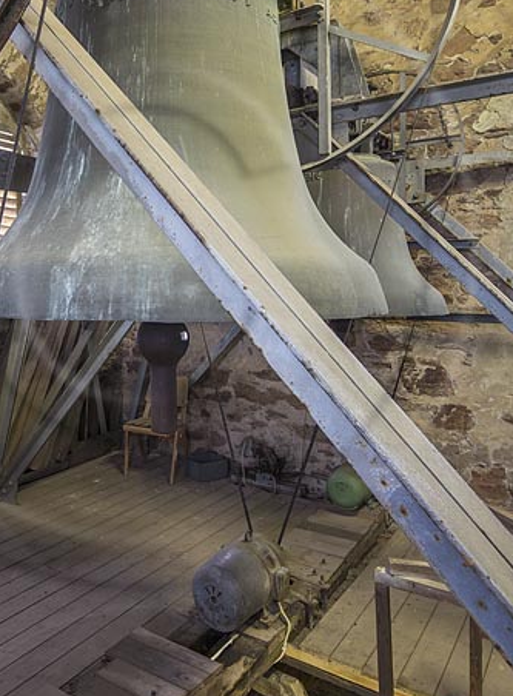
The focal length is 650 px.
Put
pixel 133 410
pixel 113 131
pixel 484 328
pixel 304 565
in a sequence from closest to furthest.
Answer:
pixel 113 131 → pixel 304 565 → pixel 484 328 → pixel 133 410

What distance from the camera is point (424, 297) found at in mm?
3525

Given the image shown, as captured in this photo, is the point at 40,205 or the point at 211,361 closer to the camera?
the point at 40,205

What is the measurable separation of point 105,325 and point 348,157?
2.01 m

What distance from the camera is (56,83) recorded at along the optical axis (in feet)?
3.28

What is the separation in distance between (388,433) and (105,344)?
11.0 ft

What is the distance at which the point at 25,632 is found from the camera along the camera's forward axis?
2.97 metres

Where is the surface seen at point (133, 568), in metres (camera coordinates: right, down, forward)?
(-0.73, 1.21, 3.72)

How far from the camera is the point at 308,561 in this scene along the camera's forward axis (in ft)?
12.4

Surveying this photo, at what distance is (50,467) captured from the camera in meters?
5.31

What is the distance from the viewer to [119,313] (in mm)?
1112

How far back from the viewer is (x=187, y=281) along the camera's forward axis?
1158 millimetres

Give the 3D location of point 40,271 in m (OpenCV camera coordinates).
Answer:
(-0.42, -0.15, 1.20)

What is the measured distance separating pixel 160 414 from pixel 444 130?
3.60 metres

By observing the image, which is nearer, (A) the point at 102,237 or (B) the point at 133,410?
(A) the point at 102,237

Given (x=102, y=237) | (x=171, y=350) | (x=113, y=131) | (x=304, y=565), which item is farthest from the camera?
(x=304, y=565)

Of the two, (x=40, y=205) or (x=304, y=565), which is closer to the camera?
(x=40, y=205)

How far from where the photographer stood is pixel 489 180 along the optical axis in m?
4.50

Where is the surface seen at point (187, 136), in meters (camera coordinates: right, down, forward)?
(-0.16, -0.49, 1.43)

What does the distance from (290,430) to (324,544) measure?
1.50m

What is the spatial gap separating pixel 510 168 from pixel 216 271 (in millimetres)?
4037

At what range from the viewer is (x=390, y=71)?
4.79 meters

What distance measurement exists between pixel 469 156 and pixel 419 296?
0.94 m
